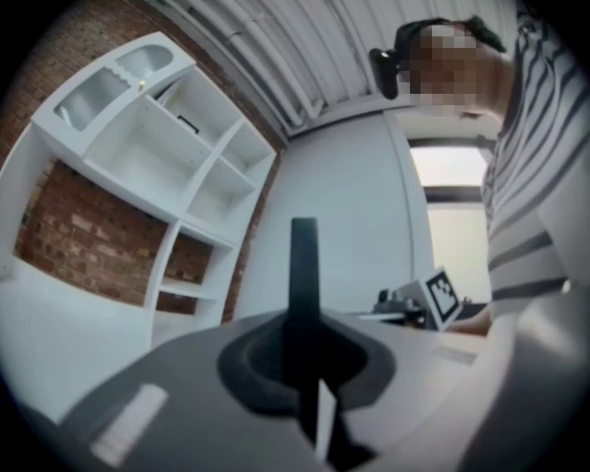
Question: Estimate the distance between the camera and the spot at 256,257. (Unit: centimetres) A rough figure will do. Tell me briefly.
Answer: It's roughly 105 centimetres from the lens.

Question: So how far away from us is the spot at 310,158 in this picture? (Unit: centimetres) A rough figure will do. Tell me briefly.
Answer: Around 122 centimetres.

Question: Depth ordering question: the spot at 335,318 in front of the spot at 287,148 relative to the camera?
Answer: yes

